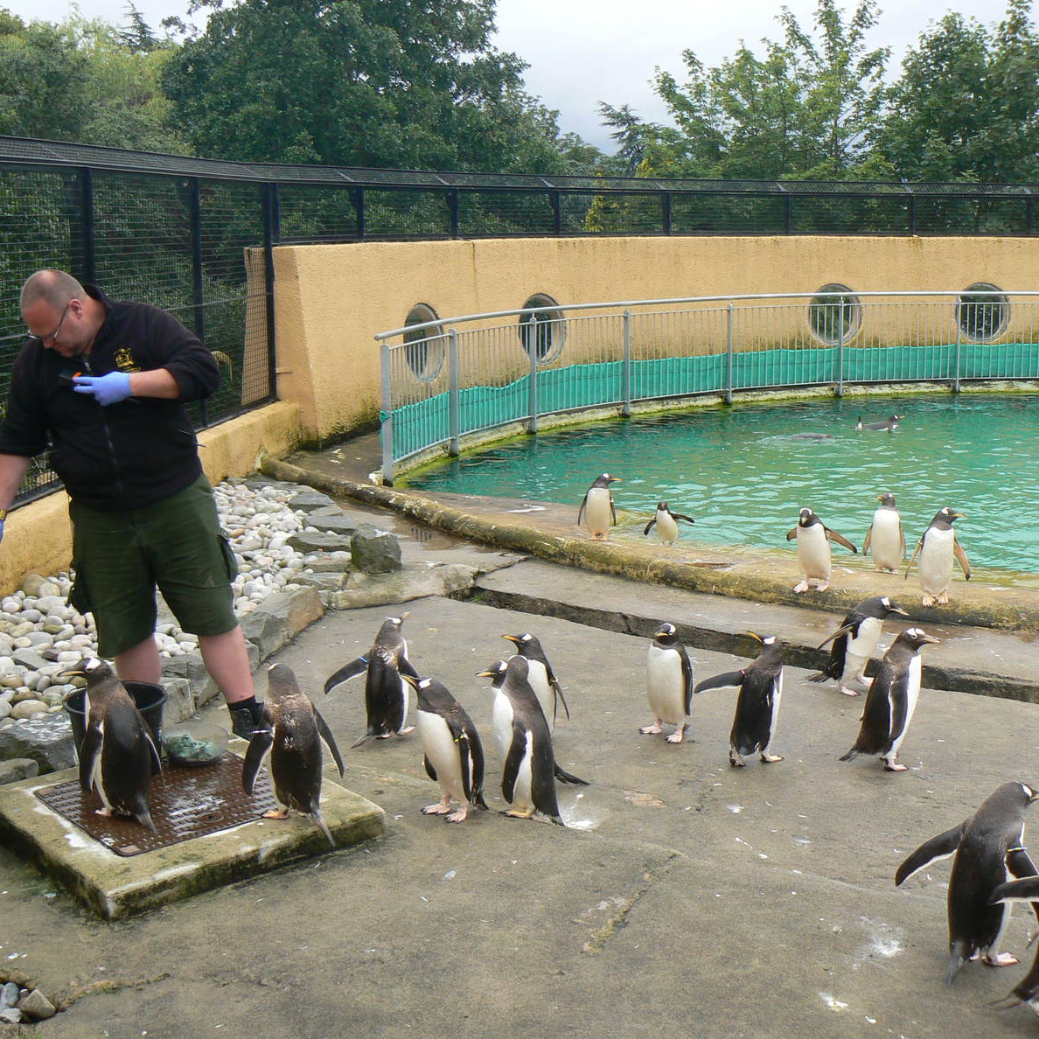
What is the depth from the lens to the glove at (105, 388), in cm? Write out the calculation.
Edges: (74, 391), (131, 385)
Actual size across the line of sight ≈ 19.3 cm
Size in pixels = √((131 - 74)² + (391 - 385)²) = 57 px
Focal length ≈ 1450 px
Depth = focal length · actual size / size in pixels = 1450 · 19.3 / 57 = 491.0 cm
